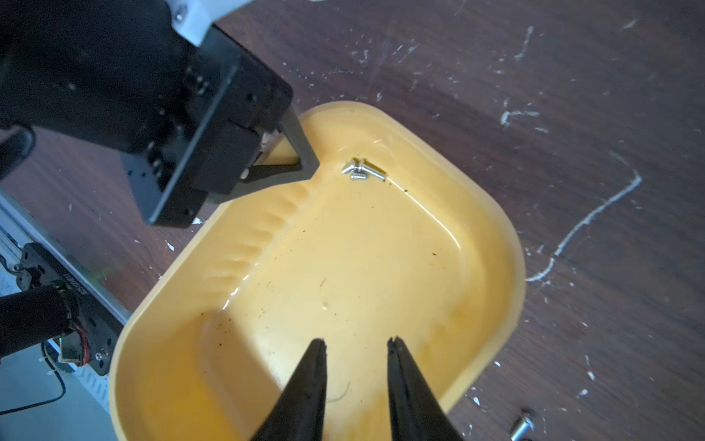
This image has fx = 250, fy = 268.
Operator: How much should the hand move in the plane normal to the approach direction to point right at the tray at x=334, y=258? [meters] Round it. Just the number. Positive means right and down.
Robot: -0.02, 0.04
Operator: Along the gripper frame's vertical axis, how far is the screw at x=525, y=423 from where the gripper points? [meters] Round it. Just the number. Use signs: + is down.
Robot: 0.13
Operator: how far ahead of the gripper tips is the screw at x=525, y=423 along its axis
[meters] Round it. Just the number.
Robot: 0.04
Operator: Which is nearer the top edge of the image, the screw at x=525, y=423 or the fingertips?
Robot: the fingertips
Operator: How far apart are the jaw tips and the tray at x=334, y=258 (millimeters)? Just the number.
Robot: 121
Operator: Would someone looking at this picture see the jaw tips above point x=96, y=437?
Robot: yes
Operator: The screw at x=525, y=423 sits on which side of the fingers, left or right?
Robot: right
